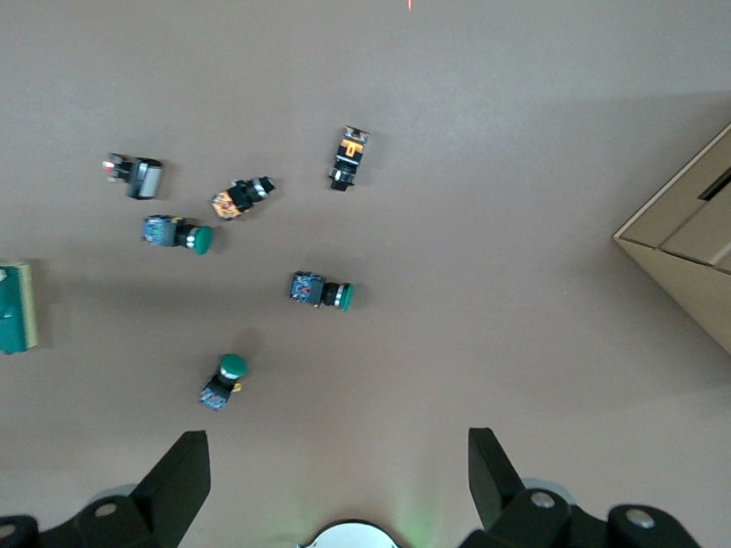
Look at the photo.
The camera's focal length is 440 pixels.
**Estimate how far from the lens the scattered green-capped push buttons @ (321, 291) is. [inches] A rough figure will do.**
Its depth is about 23 inches.

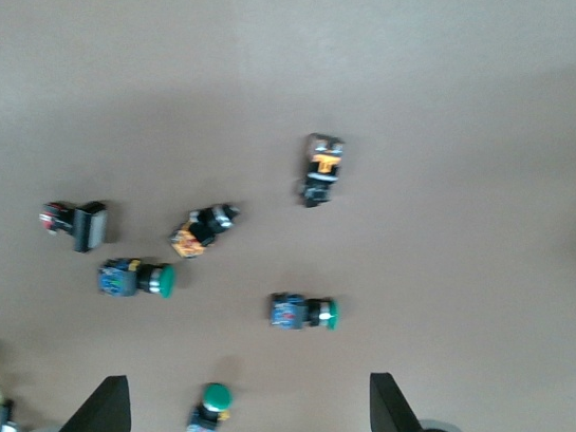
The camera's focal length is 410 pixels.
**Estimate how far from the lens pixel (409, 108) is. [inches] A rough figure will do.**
Its depth is about 17 inches.

